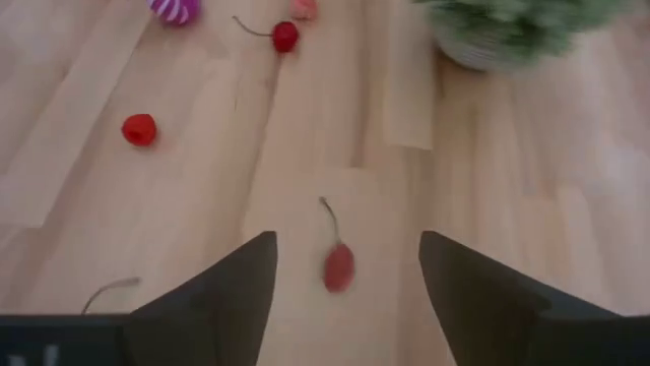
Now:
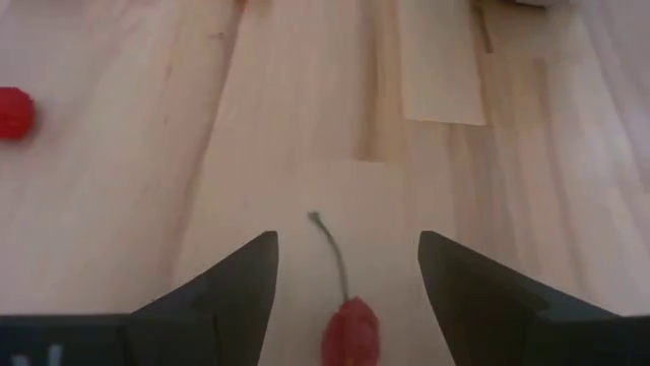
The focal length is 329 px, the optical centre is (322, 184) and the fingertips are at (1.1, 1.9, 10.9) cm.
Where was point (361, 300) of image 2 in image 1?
[346, 246]
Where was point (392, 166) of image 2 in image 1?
[371, 174]
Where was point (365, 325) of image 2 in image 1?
[347, 259]
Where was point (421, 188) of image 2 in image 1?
[388, 188]
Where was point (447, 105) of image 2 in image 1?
[409, 135]
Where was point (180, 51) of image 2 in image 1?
[241, 93]
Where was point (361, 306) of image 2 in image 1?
[345, 249]
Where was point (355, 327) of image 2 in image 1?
[341, 259]
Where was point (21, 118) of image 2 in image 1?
[148, 133]
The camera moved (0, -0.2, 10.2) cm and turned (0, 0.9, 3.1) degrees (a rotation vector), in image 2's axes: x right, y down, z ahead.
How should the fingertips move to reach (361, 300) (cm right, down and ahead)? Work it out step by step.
Same point in image 1: (346, 246)
Lens distortion: small
Corrected for the turn = (346, 246) rotated by (0, -0.9, -3.1) degrees = (344, 245)
Disparity in y = 245 - 300 = -55 px
Pixels from centre = 245 - 184 = 61 px
Depth = (focal length * move down - pixels from centre * move ahead) / disparity = (329 * (-0.2) - 61 * 10.2) / (-55) = (-65.8 - 622.2) / (-55) = -688 / (-55) = 12.5 cm
Right of the camera = (x - centre x) * depth / focal length = (361 - 322) * 12.5 / 329 = 1.5 cm
Down from the camera = (y - centre y) * depth / focal length = (300 - 184) * 12.5 / 329 = 4.4 cm
Offset = (right, down, depth) - fingertips = (1.5, 4.4, 12.5) - (1.1, 1.9, 10.9) = (0.4, 2.5, 1.6) cm
Is that point where the fingertips would close? no
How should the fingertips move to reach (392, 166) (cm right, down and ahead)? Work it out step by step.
Same point in image 1: (371, 174)
Lens distortion: small
Corrected for the turn = (371, 174) rotated by (0, -0.9, -3.1) degrees = (365, 172)
Disparity in x = 365 - 392 = -27 px
Pixels from centre = 365 - 322 = 43 px
Depth = (focal length * move right - pixels from centre * move ahead) / disparity = (329 * 0 - 43 * 10.2) / (-27) = (0 - 438.6) / (-27) = -438.6 / (-27) = 16.2 cm
Right of the camera = (x - centre x) * depth / focal length = (392 - 322) * 16.2 / 329 = 3.4 cm
Down from the camera = (y - centre y) * depth / focal length = (166 - 184) * 16.2 / 329 = -0.9 cm
Offset = (right, down, depth) - fingertips = (3.4, -0.9, 16.2) - (1.1, 1.9, 10.9) = (2.3, -2.8, 5.3) cm
Is that point where the fingertips would close? no
